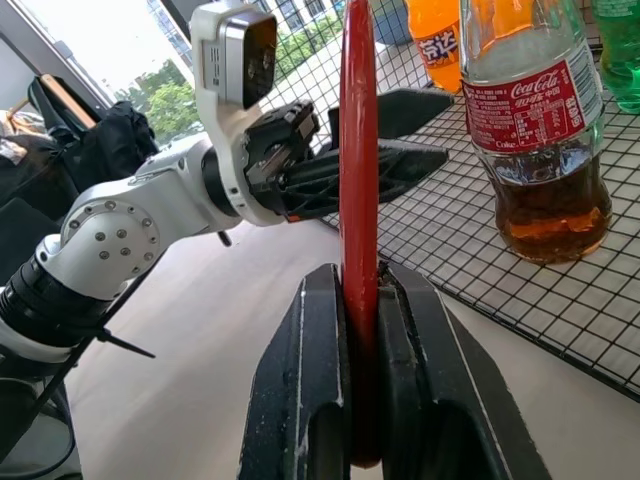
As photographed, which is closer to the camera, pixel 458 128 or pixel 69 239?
pixel 69 239

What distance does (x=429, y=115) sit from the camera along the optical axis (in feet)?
0.736

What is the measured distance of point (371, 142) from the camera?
76 mm

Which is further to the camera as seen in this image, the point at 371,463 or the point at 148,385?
the point at 148,385

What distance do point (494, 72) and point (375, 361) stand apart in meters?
0.157

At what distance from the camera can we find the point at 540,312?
0.197 m

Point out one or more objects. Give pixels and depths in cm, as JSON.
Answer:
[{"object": "opener", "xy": [358, 201], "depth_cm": 7.4}]

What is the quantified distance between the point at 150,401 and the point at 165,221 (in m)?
0.146

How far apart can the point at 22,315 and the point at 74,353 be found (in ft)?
0.154

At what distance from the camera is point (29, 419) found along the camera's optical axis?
0.270 metres

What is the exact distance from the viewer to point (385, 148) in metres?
0.186

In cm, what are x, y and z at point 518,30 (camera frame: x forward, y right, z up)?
(16.3, 8.5, 8.8)

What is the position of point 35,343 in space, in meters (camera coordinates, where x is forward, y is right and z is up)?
(0.248, -0.179, -0.066)

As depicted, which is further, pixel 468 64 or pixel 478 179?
pixel 478 179

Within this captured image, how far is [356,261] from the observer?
73 mm

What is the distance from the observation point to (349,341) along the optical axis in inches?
2.87

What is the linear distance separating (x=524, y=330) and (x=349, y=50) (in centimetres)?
17.2

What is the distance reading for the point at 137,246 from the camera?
0.247m
